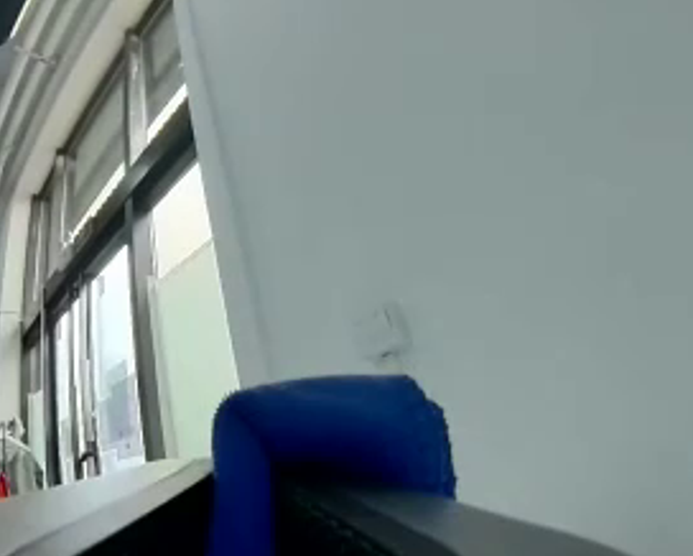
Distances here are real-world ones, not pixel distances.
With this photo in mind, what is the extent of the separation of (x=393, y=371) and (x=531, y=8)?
2.224 feet

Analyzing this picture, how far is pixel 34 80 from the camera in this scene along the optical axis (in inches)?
104.66

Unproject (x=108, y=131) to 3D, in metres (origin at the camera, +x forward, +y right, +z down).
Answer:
(2.782, -2.001, -1.299)

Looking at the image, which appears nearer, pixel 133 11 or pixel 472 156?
pixel 472 156

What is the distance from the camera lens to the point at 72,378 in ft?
6.57

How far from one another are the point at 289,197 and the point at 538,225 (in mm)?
517

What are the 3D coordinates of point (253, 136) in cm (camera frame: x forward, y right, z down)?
(97.0, -23.6, -37.9)

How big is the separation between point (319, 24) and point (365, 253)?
2.040ft

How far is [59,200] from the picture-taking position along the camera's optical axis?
118.48 inches

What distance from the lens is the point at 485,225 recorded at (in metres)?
0.62

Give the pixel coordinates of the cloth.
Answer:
(243, 554)

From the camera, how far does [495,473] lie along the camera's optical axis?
54.6cm

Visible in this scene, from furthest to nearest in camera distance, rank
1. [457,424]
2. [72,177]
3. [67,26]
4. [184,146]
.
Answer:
1. [72,177]
2. [67,26]
3. [184,146]
4. [457,424]

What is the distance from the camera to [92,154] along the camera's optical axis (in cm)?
292.8

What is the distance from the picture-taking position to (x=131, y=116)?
82.85 inches

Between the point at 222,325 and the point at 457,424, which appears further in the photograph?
the point at 222,325

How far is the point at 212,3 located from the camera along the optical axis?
4.100ft

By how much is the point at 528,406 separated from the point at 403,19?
0.76 m
